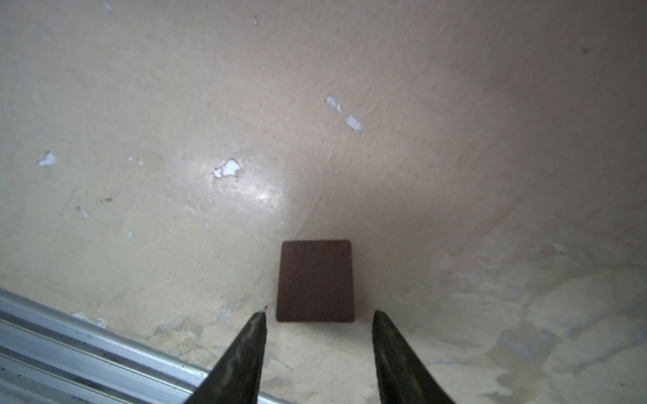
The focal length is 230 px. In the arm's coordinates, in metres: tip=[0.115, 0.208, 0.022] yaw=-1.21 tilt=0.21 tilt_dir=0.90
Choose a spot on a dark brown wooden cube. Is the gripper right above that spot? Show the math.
Dark brown wooden cube: at (315, 280)
Going straight down, the gripper lands at: (320, 306)
Gap right in the picture: about 0.000 m
Gap up in the picture: about 0.022 m
Picture right, in the arm's axes = (cos(yaw), sin(yaw)) = (cos(-1.21), sin(-1.21)) = (0.353, -0.936)
Picture up, in the arm's axes = (-sin(yaw), cos(yaw)) = (0.936, 0.353)
Move = gap right * picture right + gap up * picture up = 0.000 * (0.353, -0.936) + 0.022 * (0.936, 0.353) = (0.021, 0.008) m
Goal = tip + move = (0.115, 0.208) + (0.021, 0.008) = (0.136, 0.216) m
Length of the move = sqrt(0.021^2 + 0.008^2) = 0.022 m
Lined up (within 0.02 m)? 0.022 >= 0.02, so no
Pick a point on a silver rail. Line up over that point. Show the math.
Silver rail: at (88, 352)
Going straight down, the gripper lands at: (320, 306)
Gap right in the picture: about -0.139 m
Gap up in the picture: about -0.046 m
Picture right, in the arm's axes = (cos(yaw), sin(yaw)) = (cos(-1.21), sin(-1.21)) = (0.353, -0.936)
Picture up, in the arm's axes = (-sin(yaw), cos(yaw)) = (0.936, 0.353)
Move = gap right * picture right + gap up * picture up = -0.139 * (0.353, -0.936) + (-0.046) * (0.936, 0.353) = (-0.092, 0.114) m
Goal = tip + move = (0.115, 0.208) + (-0.092, 0.114) = (0.023, 0.322) m
Length of the move = sqrt((-0.092)^2 + 0.114^2) = 0.146 m
Lined up before the move (within 0.02 m)? 0.146 >= 0.02, so no
